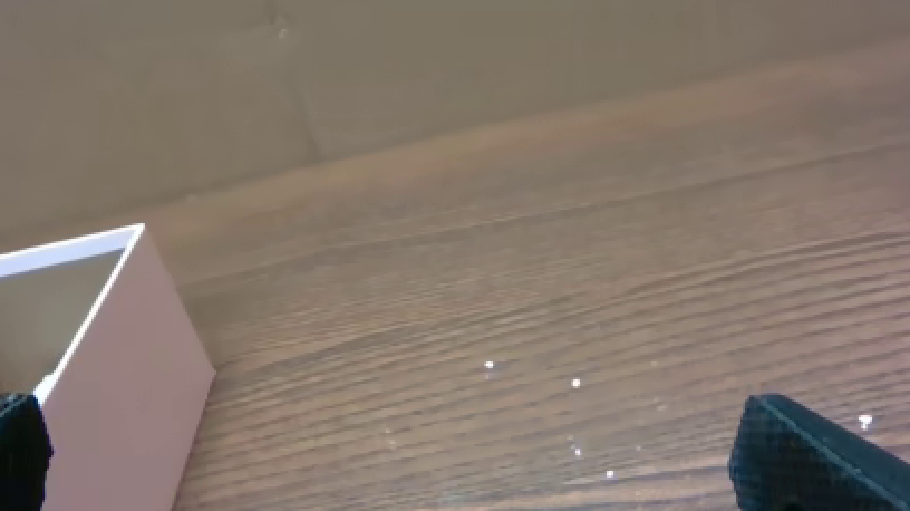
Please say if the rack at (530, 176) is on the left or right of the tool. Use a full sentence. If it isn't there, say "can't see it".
can't see it

